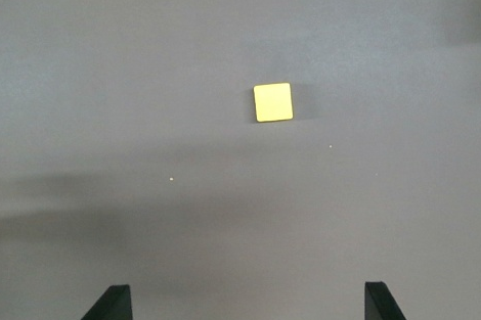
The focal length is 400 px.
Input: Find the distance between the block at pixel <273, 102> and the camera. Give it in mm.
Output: Close to 542 mm.
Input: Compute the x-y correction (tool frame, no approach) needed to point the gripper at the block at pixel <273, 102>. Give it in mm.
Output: Needs 13 mm to the right and 75 mm up to point at the block at pixel <273, 102>.
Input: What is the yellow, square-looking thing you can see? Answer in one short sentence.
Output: It looks like a small block.
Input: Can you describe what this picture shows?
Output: A single yellow block sits on a plain grey surface, with the dark tips of my gripper visible at the bottom edge.
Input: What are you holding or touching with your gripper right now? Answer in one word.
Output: Nothing
